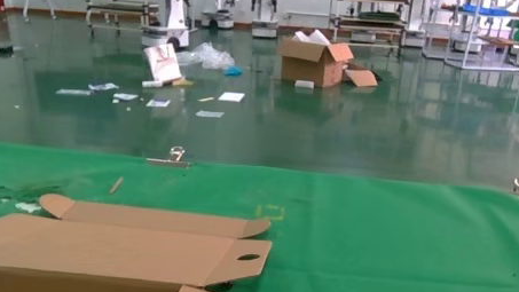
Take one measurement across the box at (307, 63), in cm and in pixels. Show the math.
True span: about 56.4 cm
Edge pixels: (282, 61), (343, 66)
Apparent span = sqrt((343 - 282)^2 + (66 - 61)^2) = 61 px
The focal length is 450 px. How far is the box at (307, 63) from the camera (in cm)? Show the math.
Distance = focal length * true span / apparent span = 450 * 56.4 / 61 = 416.1 cm
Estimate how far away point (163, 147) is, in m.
2.756
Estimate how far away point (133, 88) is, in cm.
374.5
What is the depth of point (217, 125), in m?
3.150
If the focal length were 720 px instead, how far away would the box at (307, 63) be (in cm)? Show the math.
Distance = focal length * true span / apparent span = 720 * 56.4 / 61 = 665.7 cm
